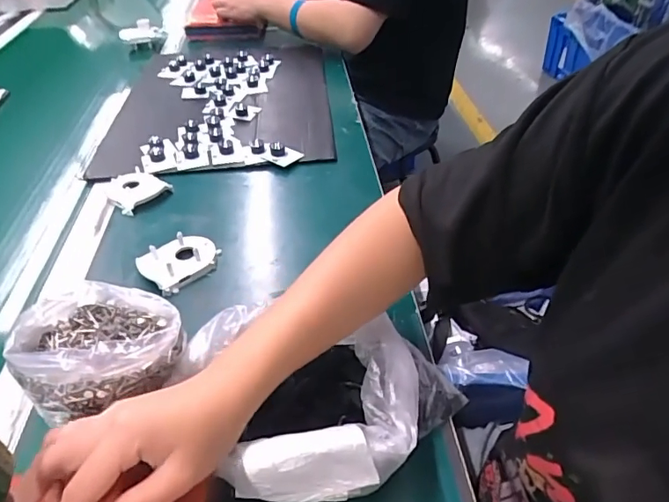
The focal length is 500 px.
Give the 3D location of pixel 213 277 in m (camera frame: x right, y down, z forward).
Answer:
(-0.130, 0.029, 0.536)

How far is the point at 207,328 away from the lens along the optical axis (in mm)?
407

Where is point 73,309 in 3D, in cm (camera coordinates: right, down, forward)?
(-20.5, 4.6, 39.2)

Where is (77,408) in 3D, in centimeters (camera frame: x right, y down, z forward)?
(-17.1, 10.5, 33.2)

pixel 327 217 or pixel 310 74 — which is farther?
pixel 310 74

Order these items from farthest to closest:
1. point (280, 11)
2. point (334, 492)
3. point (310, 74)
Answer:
point (280, 11) → point (310, 74) → point (334, 492)

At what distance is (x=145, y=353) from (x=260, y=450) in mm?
102

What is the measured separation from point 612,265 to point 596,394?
6.4cm

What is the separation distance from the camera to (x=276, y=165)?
0.696 meters

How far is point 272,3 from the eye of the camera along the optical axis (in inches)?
39.94

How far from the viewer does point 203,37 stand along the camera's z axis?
3.519 ft

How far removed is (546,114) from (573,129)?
2.7 cm

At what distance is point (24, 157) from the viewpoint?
1724mm

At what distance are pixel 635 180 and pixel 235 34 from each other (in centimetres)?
99.8

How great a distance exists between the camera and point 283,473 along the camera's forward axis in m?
0.312

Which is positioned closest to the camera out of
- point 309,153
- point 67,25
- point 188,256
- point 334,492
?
point 334,492

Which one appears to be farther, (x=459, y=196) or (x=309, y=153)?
(x=309, y=153)

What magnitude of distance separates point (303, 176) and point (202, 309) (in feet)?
0.834

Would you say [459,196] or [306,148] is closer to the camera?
[459,196]

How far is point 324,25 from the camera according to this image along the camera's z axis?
3.319 feet

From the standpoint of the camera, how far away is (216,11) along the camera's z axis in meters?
1.043

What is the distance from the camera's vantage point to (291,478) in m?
0.316

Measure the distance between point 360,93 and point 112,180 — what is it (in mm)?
587
